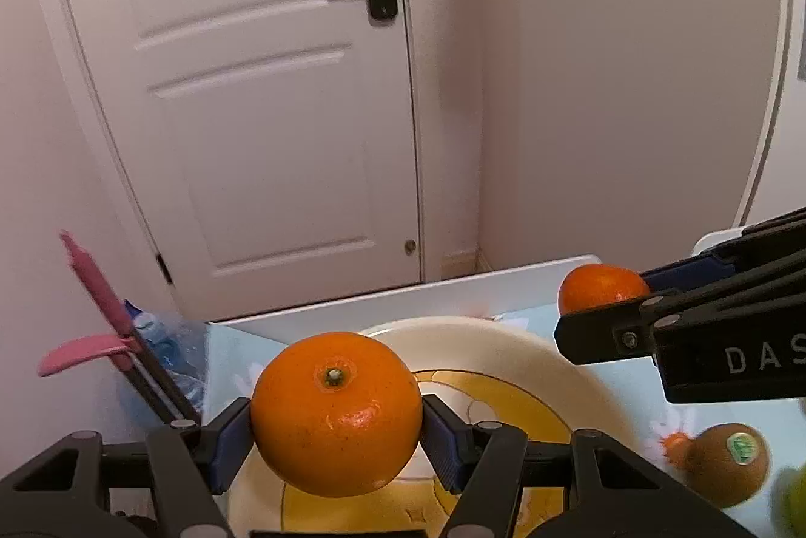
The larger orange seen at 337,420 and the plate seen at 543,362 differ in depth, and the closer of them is the larger orange.
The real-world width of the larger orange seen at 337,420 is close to 5 cm.
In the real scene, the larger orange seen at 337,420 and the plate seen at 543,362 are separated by 16 cm, point to point.
